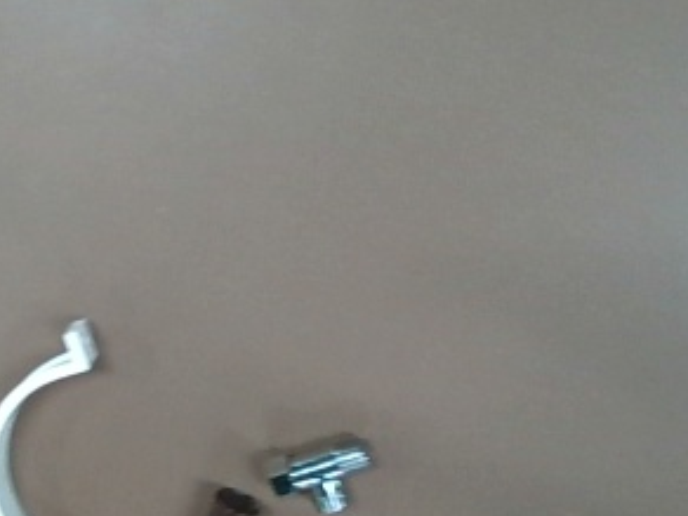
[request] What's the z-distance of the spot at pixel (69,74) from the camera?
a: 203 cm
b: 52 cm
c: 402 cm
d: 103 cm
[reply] b: 52 cm
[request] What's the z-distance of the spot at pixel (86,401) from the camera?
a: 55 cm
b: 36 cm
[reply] a: 55 cm
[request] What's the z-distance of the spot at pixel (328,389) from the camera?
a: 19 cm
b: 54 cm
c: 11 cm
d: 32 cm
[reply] b: 54 cm
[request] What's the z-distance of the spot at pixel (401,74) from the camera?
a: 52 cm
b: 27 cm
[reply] a: 52 cm
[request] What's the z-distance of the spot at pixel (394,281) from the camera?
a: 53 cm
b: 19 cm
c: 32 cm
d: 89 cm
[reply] a: 53 cm
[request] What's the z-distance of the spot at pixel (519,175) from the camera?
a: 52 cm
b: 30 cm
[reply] a: 52 cm
